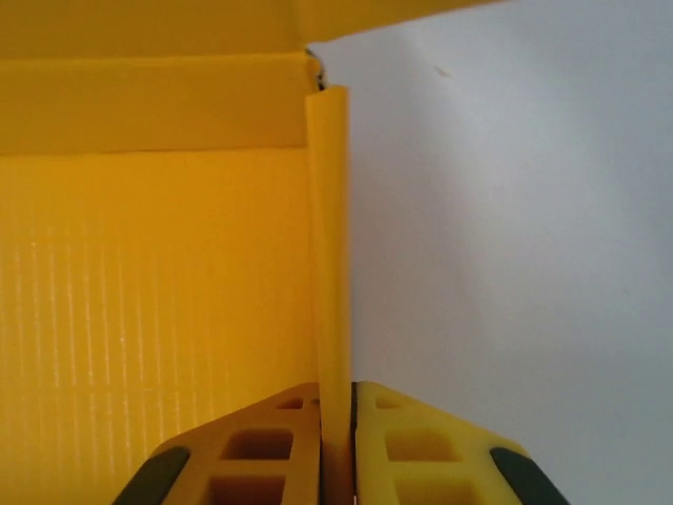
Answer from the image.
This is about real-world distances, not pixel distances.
**Question:** what is distance between the spot at 593,36 and the spot at 624,195
**Answer:** Close to 0.043 metres.

**Question:** Estimate how far from the lens the spot at 559,275 is.
**Answer:** 0.109 metres or so.

**Question:** Give me the depth of the spot at 304,280.
**Answer:** 0.110 metres.

**Question:** What depth would a depth sensor at the camera report for the spot at 593,36?
**Answer:** About 0.107 metres from the camera.

**Question:** In terms of distance from the camera, does the spot at 17,411 exceed the spot at 285,484? (yes/no)
**Answer:** Yes

**Question:** Is the spot at 466,198 nearer than 0.05 metres to the camera or not? (yes/no)
**Answer:** No

